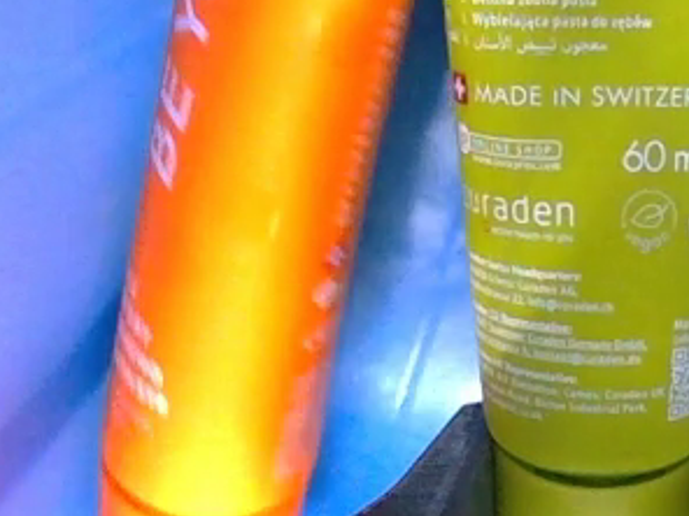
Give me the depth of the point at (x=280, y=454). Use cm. I'd estimate 14.0 cm.
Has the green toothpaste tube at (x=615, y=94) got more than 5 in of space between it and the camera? no
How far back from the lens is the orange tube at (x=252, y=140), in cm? Estimated at 11.6 cm.
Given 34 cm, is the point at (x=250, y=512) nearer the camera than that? yes
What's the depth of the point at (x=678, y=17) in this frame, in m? Its depth is about 0.096 m.
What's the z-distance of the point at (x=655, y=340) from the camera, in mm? I'd estimate 109 mm.
